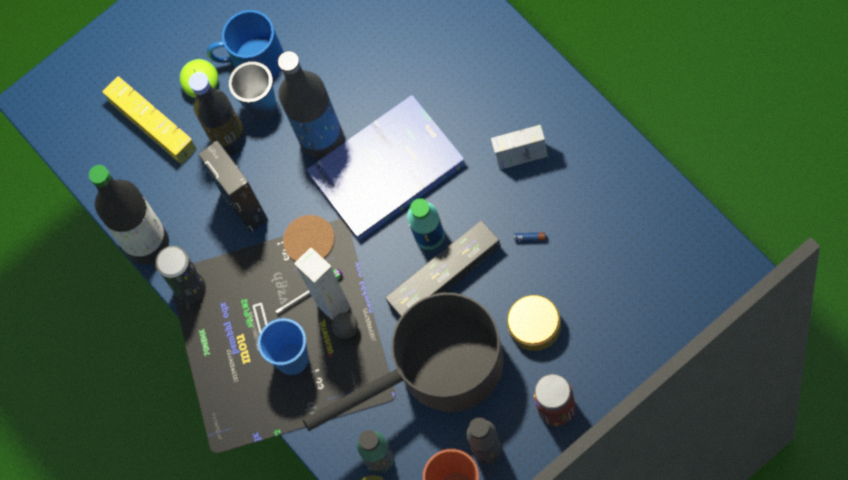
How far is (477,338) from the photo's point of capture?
3.365 meters

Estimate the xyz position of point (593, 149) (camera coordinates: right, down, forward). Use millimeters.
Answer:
(279, -149, 3461)

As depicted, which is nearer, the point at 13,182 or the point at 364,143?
the point at 364,143

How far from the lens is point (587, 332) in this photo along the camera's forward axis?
131.88 inches

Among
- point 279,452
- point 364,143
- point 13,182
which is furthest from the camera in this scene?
point 13,182

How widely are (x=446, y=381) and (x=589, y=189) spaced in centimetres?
39.8

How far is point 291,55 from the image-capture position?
3254 millimetres

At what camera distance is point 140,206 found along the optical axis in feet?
10.907

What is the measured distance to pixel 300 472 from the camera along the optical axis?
4.222 metres

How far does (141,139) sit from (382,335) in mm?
556

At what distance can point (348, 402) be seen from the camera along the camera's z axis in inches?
127.62

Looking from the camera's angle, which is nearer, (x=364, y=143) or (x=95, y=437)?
(x=364, y=143)

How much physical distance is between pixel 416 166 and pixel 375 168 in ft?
0.224

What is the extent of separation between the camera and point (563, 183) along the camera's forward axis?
344.6 cm

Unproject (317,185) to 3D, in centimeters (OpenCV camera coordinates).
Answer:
(-17.7, -9.1, 350.0)

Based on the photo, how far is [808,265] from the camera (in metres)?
3.163

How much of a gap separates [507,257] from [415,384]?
259mm
